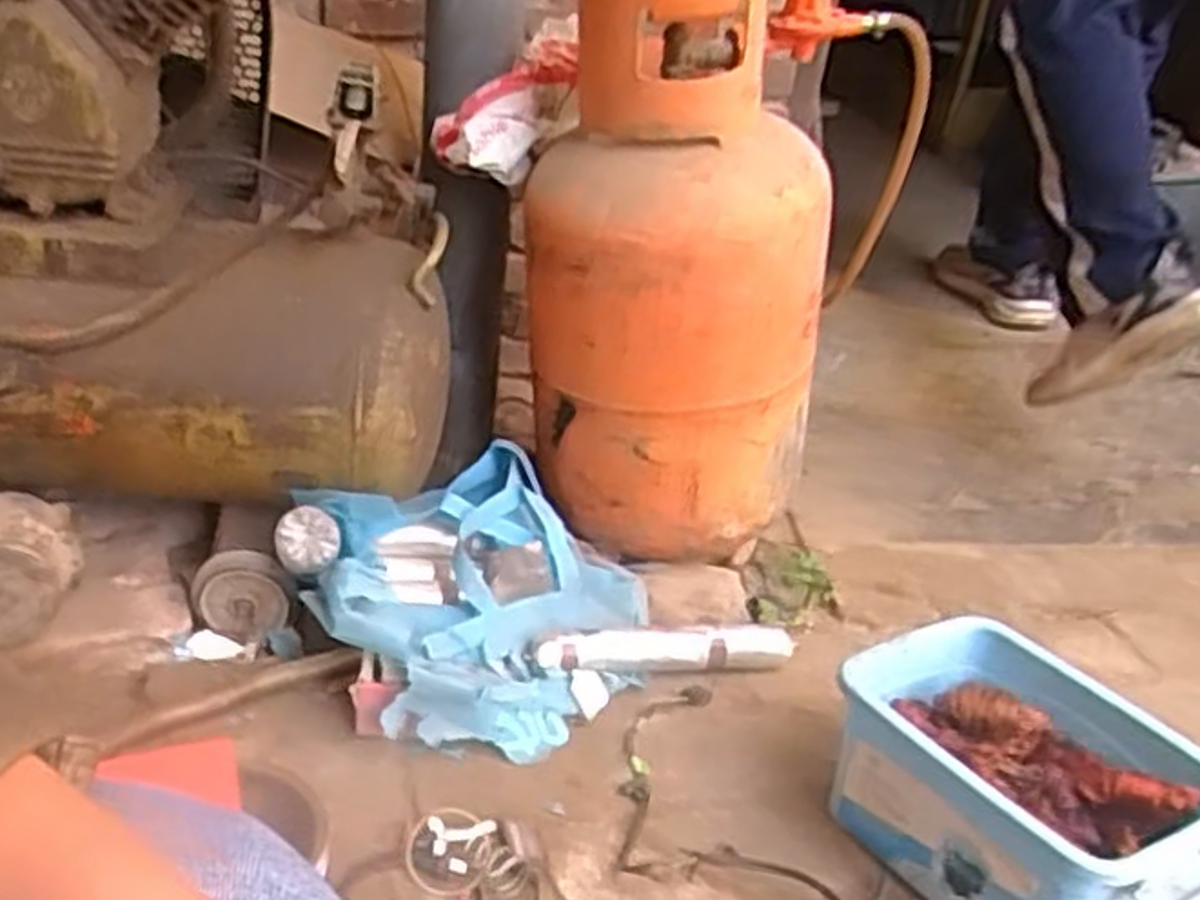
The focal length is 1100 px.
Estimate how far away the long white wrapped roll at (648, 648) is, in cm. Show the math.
Endpoints: (534, 655), (794, 647)
Real span: about 26.1 cm
Apparent span = sqrt((794 - 534)^2 + (655 - 647)^2) = 260 px
Distance = focal length * real span / apparent span = 1100 * 26.1 / 260 = 110.4 cm
